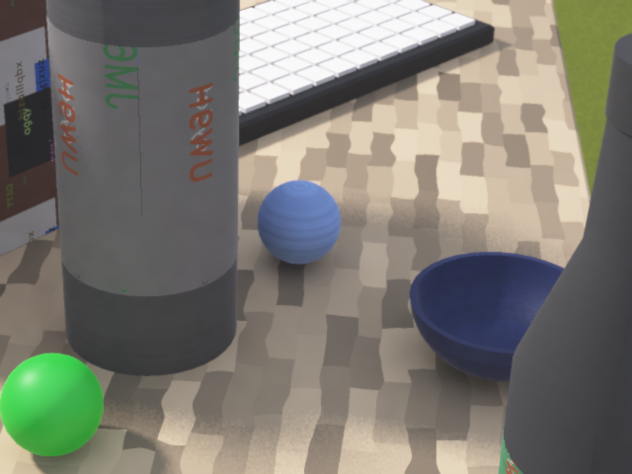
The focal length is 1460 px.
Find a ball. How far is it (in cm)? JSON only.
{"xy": [298, 221], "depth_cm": 68.2}
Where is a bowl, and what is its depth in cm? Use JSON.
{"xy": [480, 308], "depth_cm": 66.3}
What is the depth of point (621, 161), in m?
0.35
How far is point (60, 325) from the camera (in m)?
0.65
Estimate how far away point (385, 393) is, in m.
0.62
